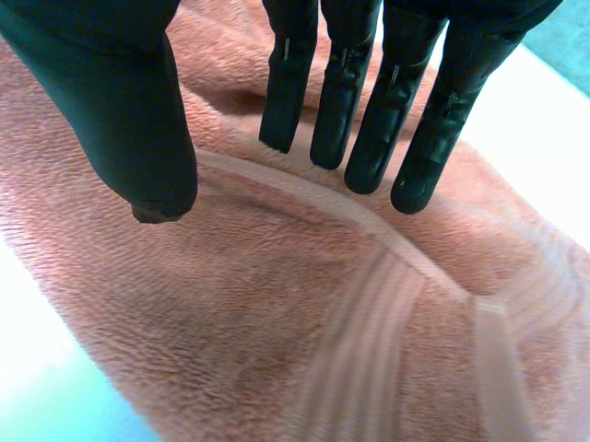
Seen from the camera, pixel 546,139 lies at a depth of 34.3 centimetres.
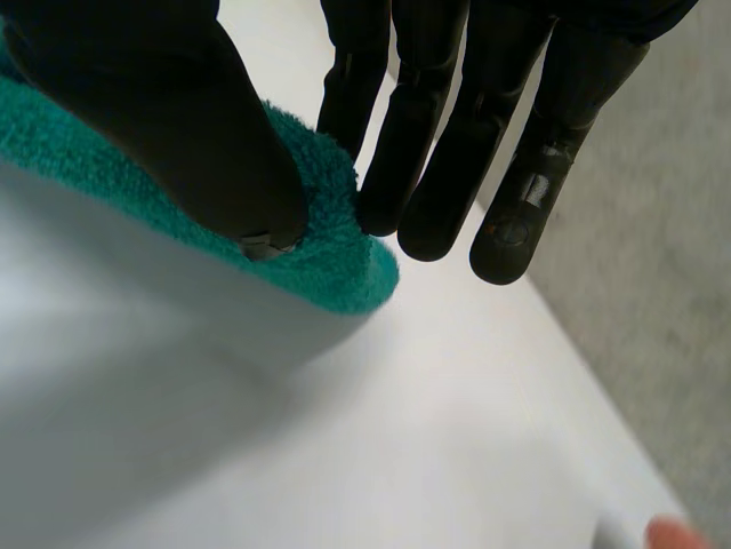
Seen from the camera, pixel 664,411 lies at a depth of 56.0 centimetres.
